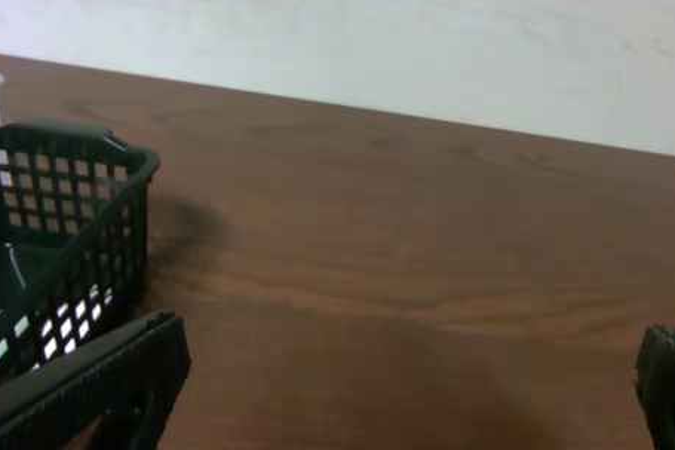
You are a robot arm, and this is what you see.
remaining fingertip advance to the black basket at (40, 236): 0.20 meters.
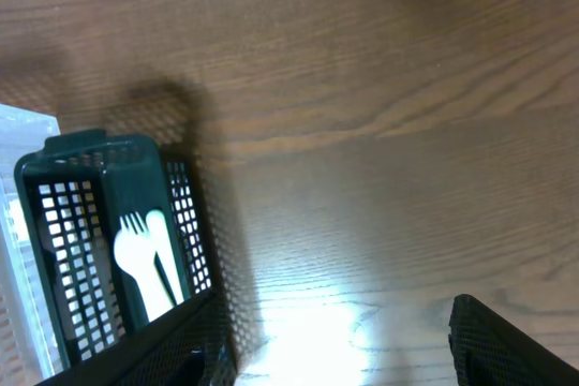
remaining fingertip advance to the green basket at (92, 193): 0.25 meters.
